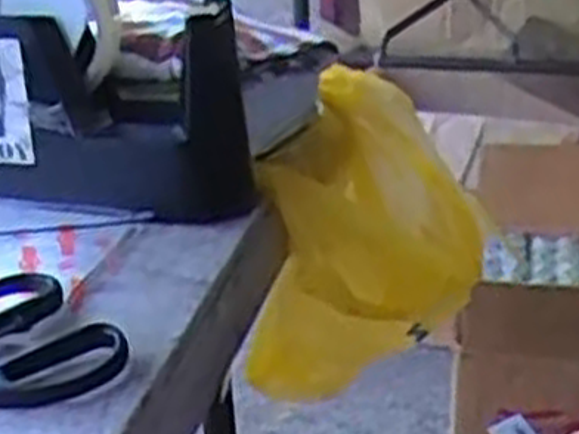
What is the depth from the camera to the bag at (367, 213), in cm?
68.8
